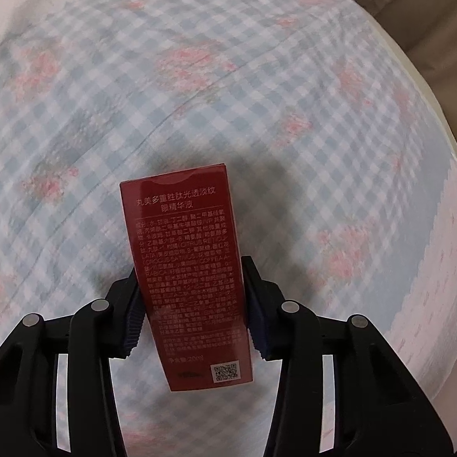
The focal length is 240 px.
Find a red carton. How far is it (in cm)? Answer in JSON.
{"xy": [188, 274], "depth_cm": 8.6}
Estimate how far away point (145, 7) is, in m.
0.137
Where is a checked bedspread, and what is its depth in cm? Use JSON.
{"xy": [79, 119], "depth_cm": 12.2}
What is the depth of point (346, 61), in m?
0.159
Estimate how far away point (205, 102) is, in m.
0.134
